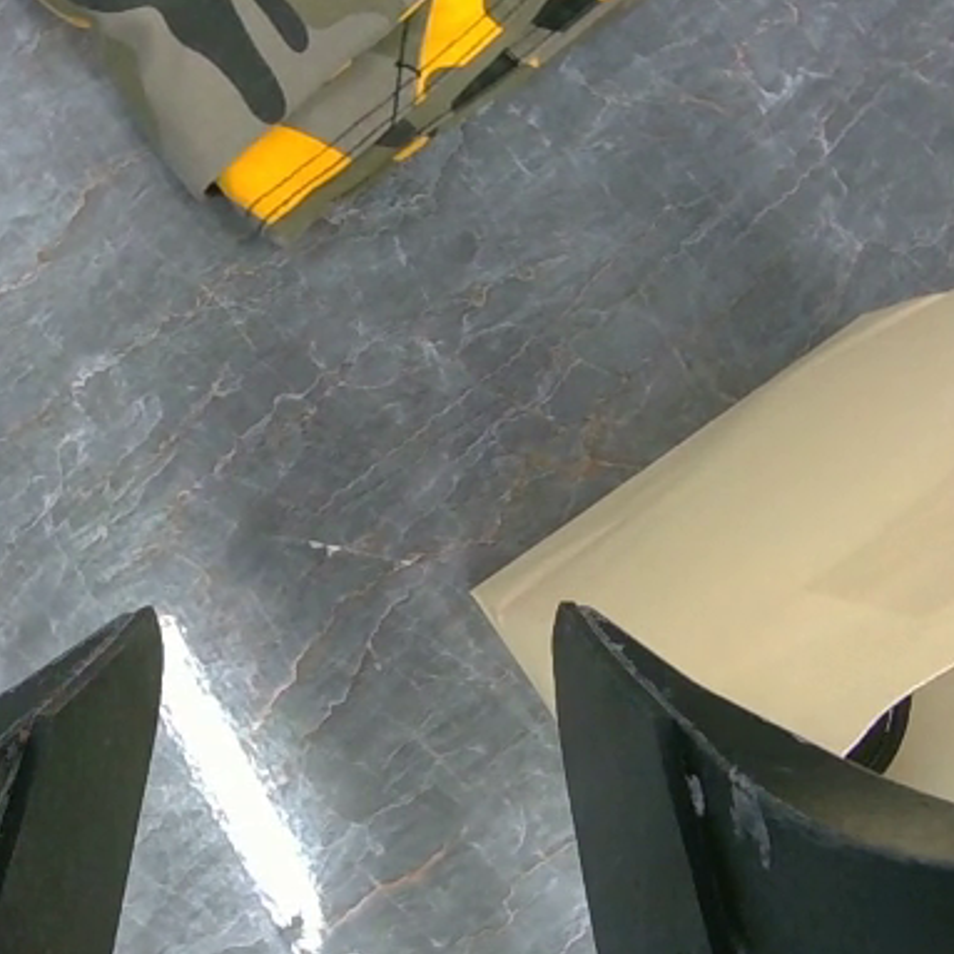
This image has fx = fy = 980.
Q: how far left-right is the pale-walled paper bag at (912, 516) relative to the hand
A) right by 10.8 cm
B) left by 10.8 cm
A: A
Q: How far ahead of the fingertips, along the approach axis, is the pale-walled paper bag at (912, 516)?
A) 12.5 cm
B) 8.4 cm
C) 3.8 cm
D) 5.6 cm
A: C
